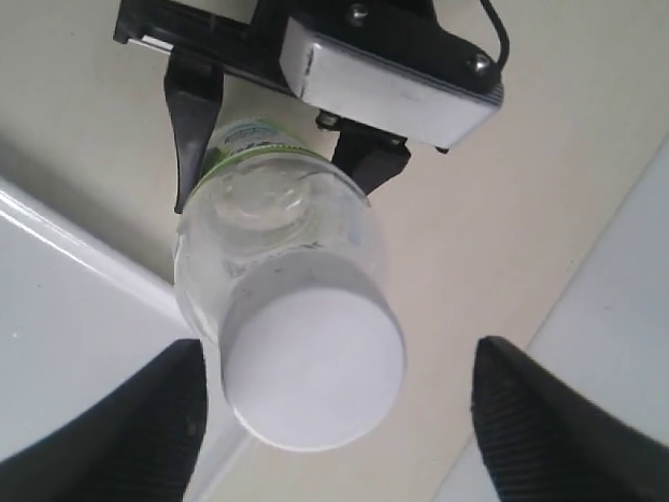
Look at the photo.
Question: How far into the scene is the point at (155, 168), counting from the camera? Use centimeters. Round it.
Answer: Maybe 30 centimeters.

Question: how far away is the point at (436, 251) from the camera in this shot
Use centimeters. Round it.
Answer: The camera is 42 centimeters from the point at (436, 251).

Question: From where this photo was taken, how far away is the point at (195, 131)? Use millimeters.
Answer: It's 234 millimeters away.

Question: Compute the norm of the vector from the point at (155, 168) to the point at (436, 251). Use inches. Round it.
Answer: My estimate is 9 inches.

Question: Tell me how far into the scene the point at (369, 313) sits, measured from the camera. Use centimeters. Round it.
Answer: Estimated at 11 centimeters.

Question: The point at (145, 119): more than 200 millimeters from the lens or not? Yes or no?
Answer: Yes

